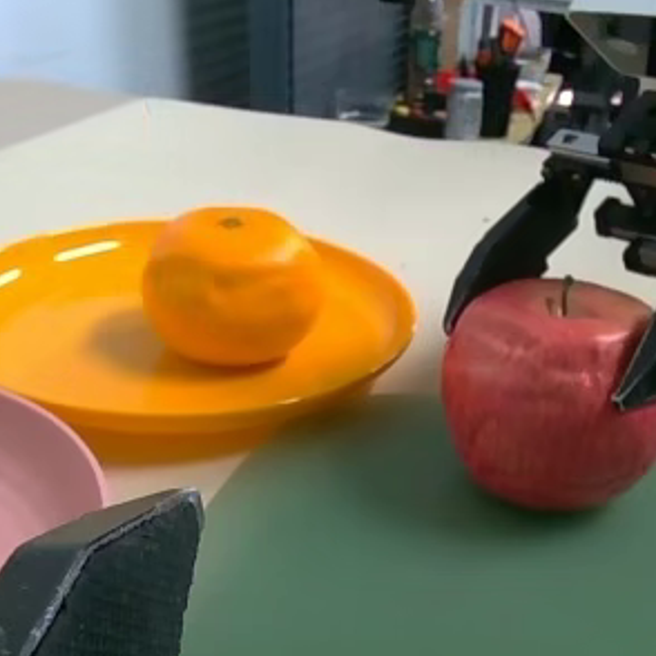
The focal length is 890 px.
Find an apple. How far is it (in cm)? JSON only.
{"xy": [541, 349], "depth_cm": 27.0}
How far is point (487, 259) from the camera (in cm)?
32.8
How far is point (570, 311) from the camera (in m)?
0.281
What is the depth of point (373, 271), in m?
0.422
